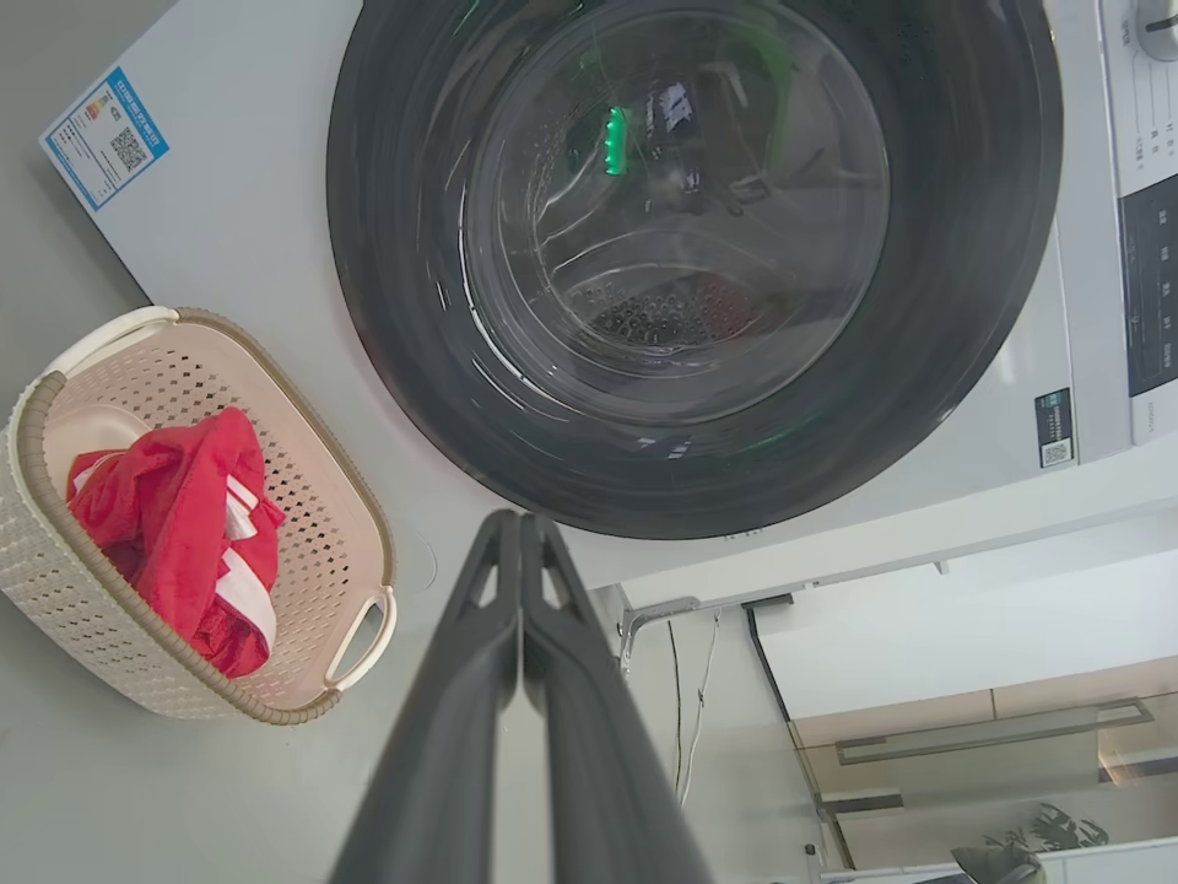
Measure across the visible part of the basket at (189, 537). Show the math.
True span: about 24.5 cm
Edges: (72, 655), (312, 415)
Span in the image = sqrt((312 - 72)^2 + (655 - 415)^2) = 339 px
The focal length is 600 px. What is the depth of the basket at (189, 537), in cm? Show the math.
Depth = focal length * true span / span in the image = 600 * 24.5 / 339 = 43.4 cm
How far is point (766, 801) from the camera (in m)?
2.513
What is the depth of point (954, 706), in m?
3.520
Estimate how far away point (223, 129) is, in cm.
44.8
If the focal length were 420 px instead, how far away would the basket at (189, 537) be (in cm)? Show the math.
Depth = focal length * true span / span in the image = 420 * 24.5 / 339 = 30.4 cm
